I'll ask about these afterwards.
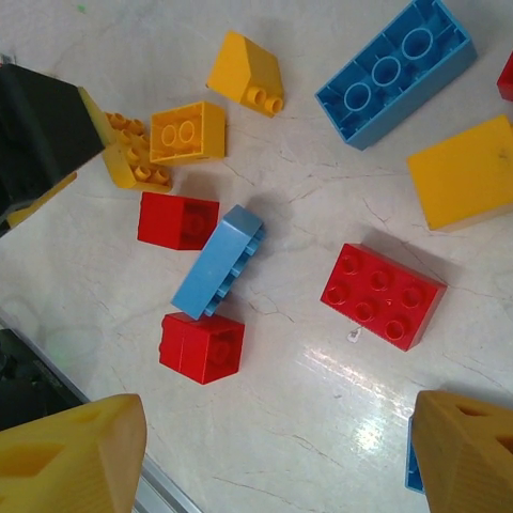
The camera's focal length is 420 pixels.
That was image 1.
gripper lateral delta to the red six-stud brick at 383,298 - 5 centimetres to the right
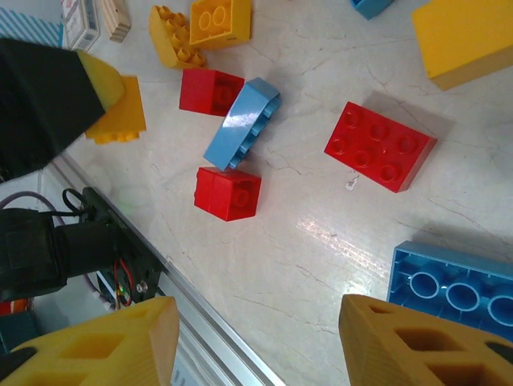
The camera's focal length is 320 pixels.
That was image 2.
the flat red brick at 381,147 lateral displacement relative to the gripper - 7 centimetres to the right
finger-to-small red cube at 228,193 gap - 14 centimetres
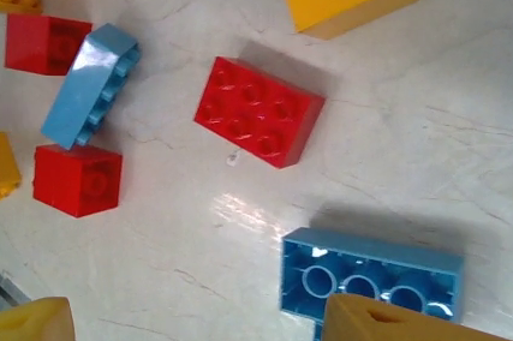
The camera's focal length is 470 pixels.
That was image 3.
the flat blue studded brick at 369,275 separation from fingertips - 11 centimetres
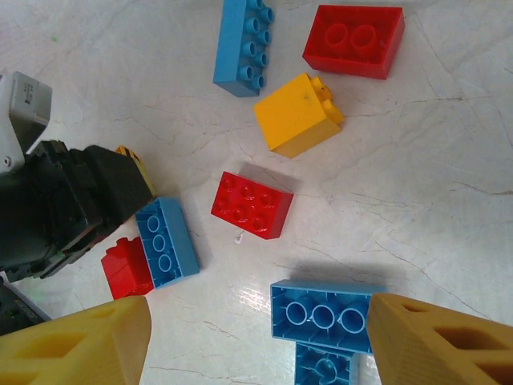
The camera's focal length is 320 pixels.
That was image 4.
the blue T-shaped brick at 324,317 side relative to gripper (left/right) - right
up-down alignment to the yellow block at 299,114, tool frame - 3 centimetres up
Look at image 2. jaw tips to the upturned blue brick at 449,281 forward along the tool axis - 5 centimetres
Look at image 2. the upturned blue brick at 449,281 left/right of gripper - right
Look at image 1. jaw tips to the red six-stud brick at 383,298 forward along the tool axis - 10 centimetres
